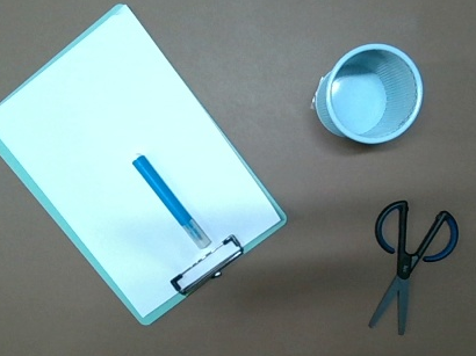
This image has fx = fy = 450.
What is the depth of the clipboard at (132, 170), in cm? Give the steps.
Actual size ≈ 30.8 cm
Opposite edges: (49, 62), (213, 276)
Apparent size = √((213 − 49)² + (276 − 62)²) = 270 px
Depth = focal length × actual size / apparent size = 450 × 30.8 / 270 = 51.3 cm
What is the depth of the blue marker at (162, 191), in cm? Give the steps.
Actual size ≈ 13.0 cm
Opposite edges: (136, 157), (206, 246)
Apparent size = √((206 − 136)² + (246 − 157)²) = 113 px
Depth = focal length × actual size / apparent size = 450 × 13.0 / 113 = 51.8 cm
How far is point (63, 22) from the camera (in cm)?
49.8
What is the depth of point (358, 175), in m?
0.52
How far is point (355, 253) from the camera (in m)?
0.54
